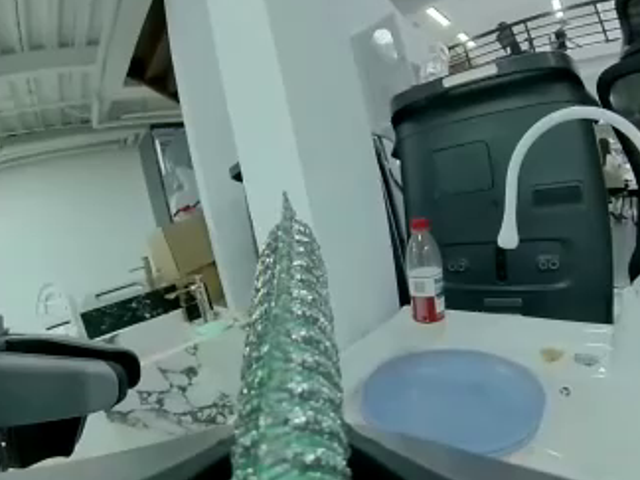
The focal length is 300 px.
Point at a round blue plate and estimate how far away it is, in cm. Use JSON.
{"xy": [477, 401], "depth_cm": 36.9}
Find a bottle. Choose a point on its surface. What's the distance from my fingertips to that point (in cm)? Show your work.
Where the fingertips would meet: at (278, 416), depth ≈ 10.7 cm
Bottle: at (423, 265), depth ≈ 50.8 cm
Forward = object depth − fingertip depth = 50.8 − 10.7 = 40.1 cm
Right of the fingertips ≈ 23.3 cm
Down from the fingertips ≈ -7.2 cm
Total distance = √(forward² + right² + down²) = √(40.1² + 23.3² + (-7.2)²) = 46.9 cm
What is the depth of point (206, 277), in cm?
153.5
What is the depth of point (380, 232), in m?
0.675
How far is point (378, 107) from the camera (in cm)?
176.6
